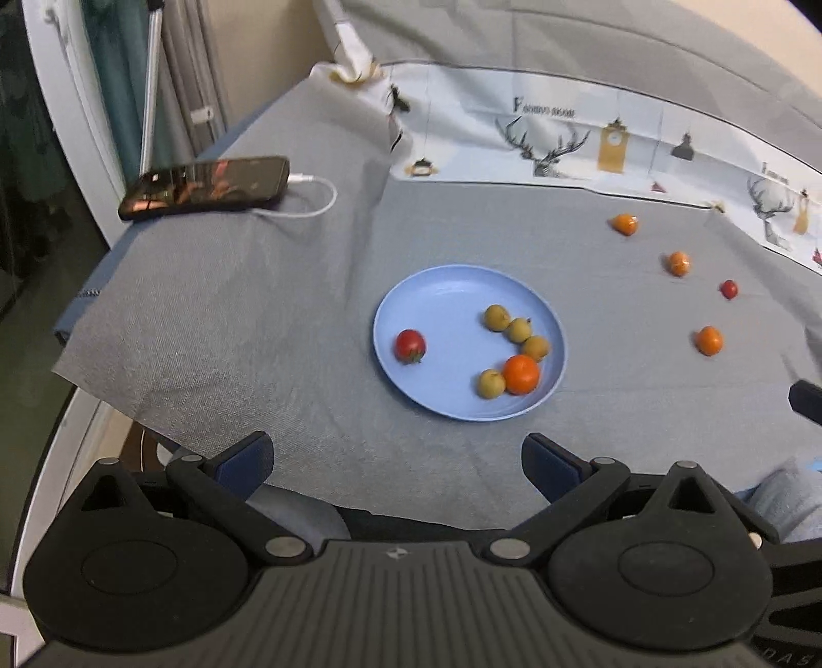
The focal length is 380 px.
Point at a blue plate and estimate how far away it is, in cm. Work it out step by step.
Location: (443, 302)
Opposite edges: (377, 310), (562, 375)
Apparent span = √((562 − 377)² + (375 − 310)²) = 196 px
Actual span ≈ 19.8 cm
Depth = focal length × actual span ÷ apparent span = 380 × 19.8 ÷ 196 = 38.4 cm
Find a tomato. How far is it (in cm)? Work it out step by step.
Location: (409, 346)
Opposite edges: (410, 329), (410, 363)
Apparent span = 363 − 329 = 34 px
Actual span ≈ 3.3 cm
Depth = focal length × actual span ÷ apparent span = 380 × 3.3 ÷ 34 = 36.9 cm
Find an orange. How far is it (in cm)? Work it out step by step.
Location: (520, 372)
Opposite edges: (517, 355), (526, 393)
Apparent span = √((526 − 517)² + (393 − 355)²) = 39 px
Actual span ≈ 3.8 cm
Depth = focal length × actual span ÷ apparent span = 380 × 3.8 ÷ 39 = 37.0 cm
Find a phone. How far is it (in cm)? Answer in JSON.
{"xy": [249, 182], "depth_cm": 29.7}
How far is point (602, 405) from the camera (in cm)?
35.3
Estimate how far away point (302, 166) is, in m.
0.364
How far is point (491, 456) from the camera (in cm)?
32.6
